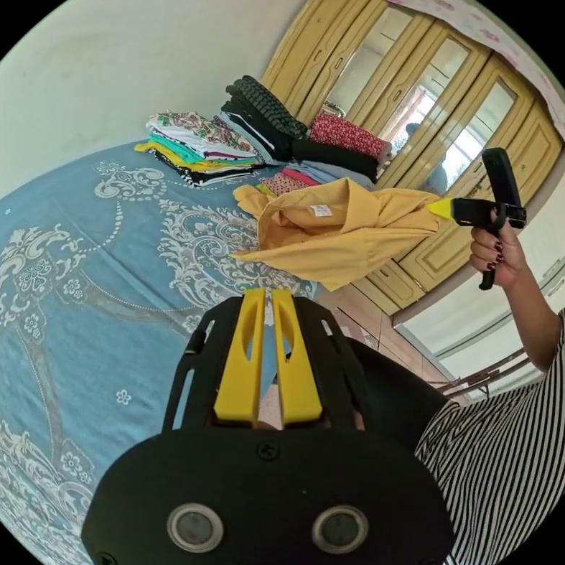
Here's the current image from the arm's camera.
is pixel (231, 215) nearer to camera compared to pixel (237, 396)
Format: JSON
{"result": false}
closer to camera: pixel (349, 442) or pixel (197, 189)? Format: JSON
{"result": "pixel (349, 442)"}
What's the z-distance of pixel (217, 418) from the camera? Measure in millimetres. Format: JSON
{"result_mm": 57}
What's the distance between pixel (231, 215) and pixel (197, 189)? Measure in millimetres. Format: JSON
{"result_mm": 182}
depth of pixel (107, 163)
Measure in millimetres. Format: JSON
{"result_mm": 529}
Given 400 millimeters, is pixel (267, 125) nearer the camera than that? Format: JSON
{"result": false}
